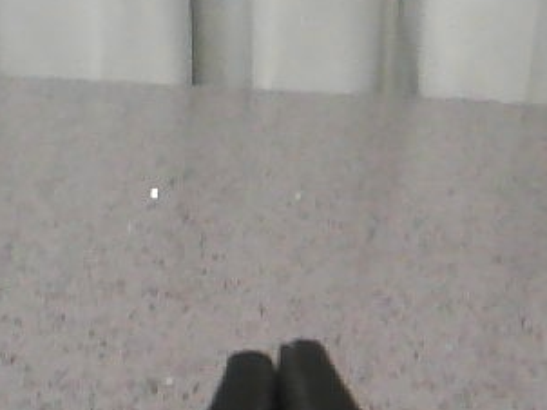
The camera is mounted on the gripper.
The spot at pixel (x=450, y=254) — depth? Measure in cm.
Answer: roughly 40.5 centimetres
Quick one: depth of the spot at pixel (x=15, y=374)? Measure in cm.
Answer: roughly 30.1 centimetres
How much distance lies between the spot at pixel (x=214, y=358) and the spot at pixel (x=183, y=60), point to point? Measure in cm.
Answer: roughly 35.9 centimetres
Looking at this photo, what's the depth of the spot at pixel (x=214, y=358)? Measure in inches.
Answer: roughly 12.5 inches
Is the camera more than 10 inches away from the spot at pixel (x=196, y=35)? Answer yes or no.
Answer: yes
